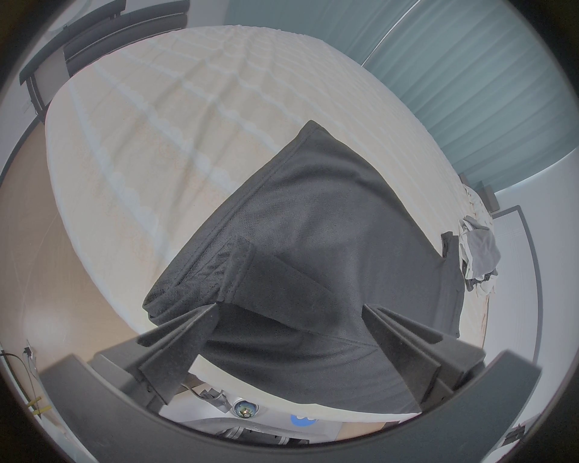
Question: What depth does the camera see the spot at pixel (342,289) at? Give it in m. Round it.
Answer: ~0.14 metres

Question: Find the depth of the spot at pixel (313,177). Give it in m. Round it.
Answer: ~0.17 metres

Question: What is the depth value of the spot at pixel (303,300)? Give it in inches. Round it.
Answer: ~5 inches

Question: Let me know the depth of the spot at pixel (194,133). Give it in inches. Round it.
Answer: ~5 inches

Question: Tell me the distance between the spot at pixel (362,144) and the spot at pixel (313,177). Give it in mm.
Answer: ~165 millimetres

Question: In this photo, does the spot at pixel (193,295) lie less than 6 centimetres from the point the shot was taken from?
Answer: no

